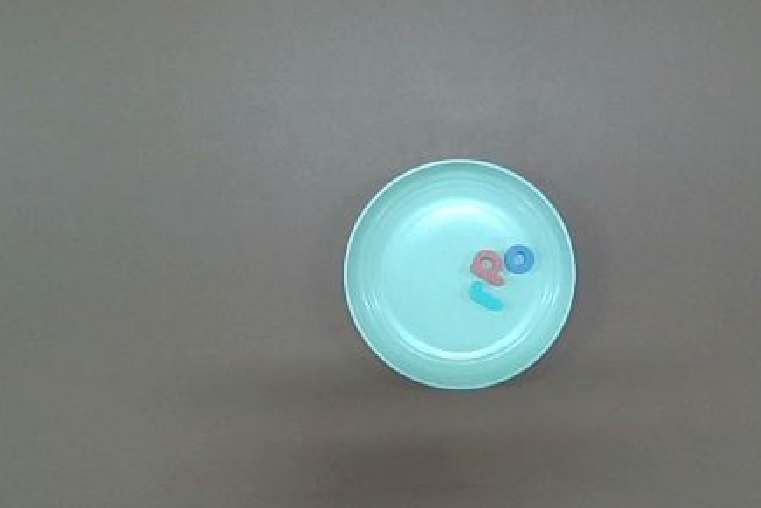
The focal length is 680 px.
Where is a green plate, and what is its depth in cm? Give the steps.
Pixel: (459, 322)
Opposite edges: (344, 274), (575, 274)
Apparent size = 575 − 344 = 231 px
Physical size ≈ 19.7 cm
Distance = focal length × physical size / apparent size = 680 × 19.7 / 231 = 58.0 cm
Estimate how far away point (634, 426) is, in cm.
62.3
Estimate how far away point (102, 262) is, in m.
0.599
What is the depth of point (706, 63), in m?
0.582
